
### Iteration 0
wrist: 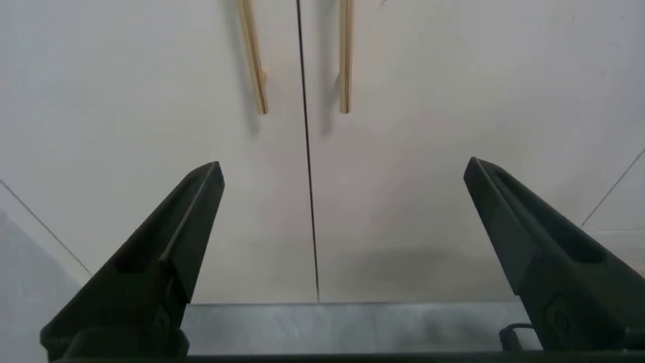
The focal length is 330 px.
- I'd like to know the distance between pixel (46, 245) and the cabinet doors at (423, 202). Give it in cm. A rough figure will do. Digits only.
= 53
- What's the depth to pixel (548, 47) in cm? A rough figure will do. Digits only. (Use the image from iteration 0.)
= 28

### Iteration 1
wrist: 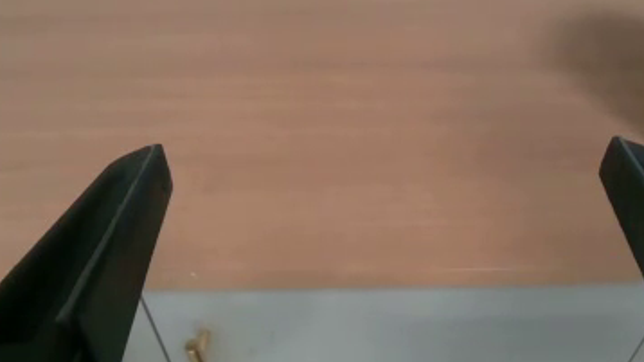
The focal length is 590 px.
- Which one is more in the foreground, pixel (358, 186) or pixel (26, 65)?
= pixel (358, 186)

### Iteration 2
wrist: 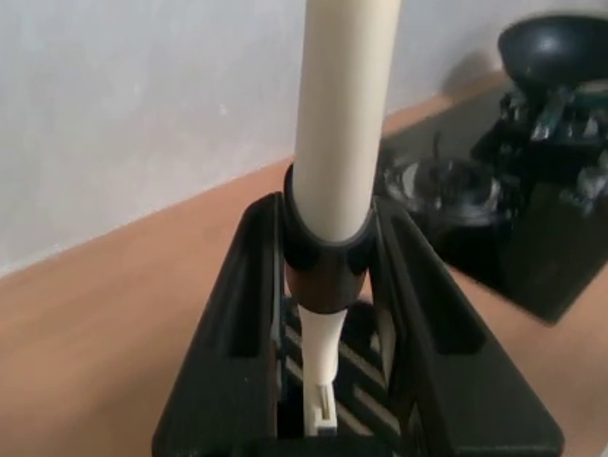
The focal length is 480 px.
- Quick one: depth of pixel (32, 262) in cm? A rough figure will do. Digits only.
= 56
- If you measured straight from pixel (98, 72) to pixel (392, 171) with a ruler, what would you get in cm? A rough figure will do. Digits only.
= 44
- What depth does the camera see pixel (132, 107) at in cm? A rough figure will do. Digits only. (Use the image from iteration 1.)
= 52
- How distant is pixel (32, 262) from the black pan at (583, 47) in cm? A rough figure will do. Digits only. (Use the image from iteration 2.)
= 107
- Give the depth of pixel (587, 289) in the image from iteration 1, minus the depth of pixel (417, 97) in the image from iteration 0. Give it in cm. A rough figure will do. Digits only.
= 6
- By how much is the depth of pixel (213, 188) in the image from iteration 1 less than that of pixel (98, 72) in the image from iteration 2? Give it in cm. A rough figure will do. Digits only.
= 10
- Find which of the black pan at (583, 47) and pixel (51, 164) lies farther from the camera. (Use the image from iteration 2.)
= black pan at (583, 47)
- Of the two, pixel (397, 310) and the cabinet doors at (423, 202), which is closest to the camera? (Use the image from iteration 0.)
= cabinet doors at (423, 202)
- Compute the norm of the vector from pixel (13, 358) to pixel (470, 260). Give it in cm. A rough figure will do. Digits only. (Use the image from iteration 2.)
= 53
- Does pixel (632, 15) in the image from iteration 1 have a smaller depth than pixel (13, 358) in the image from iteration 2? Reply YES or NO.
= NO.
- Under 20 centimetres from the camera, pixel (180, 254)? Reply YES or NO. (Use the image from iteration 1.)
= NO.
